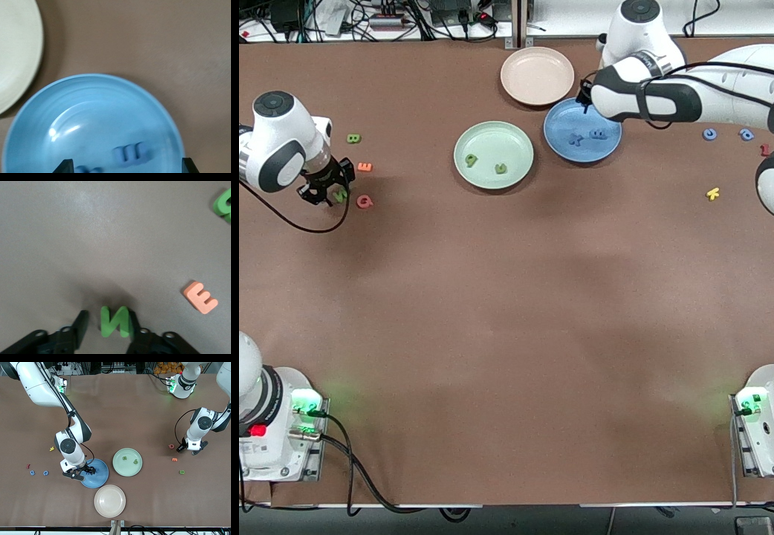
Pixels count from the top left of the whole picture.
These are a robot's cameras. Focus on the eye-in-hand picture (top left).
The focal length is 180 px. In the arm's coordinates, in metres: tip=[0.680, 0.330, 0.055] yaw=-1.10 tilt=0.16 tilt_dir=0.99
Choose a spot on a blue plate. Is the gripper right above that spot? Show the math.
Blue plate: at (44, 123)
Spot straight below the gripper: (134, 146)
Gap right in the picture ~ -0.106 m
Gap up in the picture ~ 0.028 m
Picture right, in the arm's axes = (cos(yaw), sin(yaw)) = (cos(-1.10), sin(-1.10)) = (0.454, -0.891)
Picture up, in the arm's axes = (-sin(yaw), cos(yaw)) = (0.891, 0.454)
Move = gap right * picture right + gap up * picture up = -0.106 * (0.454, -0.891) + 0.028 * (0.891, 0.454) = (-0.023, 0.107) m
Target = tip + move = (0.680, 0.330) + (-0.023, 0.107) = (0.657, 0.437) m
Length of the move = sqrt((-0.023)**2 + 0.107**2) = 0.109 m
Lined up (within 0.02 m)? 0.109 >= 0.02, so no
